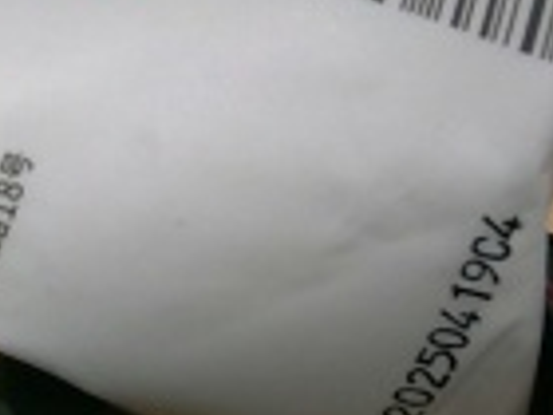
Looking through the camera, the point at 420,282 is about 68 mm away.
From the lens, the pouch near 80,120 is about 64 mm away.
The distance between the lens and the point at 238,37 is 65 mm.
The range from the camera to the point at 310,250 is 65 mm.
